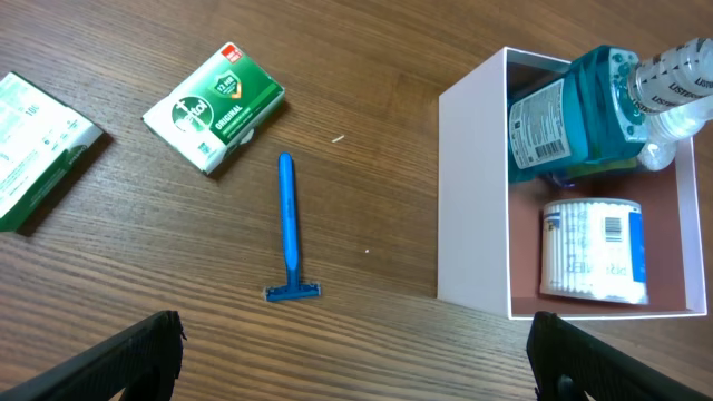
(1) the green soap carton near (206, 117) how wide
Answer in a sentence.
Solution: The green soap carton near (206, 117) has a width of 5.8 cm.
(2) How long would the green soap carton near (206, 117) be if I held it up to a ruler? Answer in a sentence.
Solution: In real life, the green soap carton near (206, 117) is about 8.5 cm long.
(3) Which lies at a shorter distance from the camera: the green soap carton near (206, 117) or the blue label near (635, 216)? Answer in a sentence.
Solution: From the camera's viewpoint, the closer of the green soap carton near (206, 117) and the blue label near (635, 216) is the green soap carton.
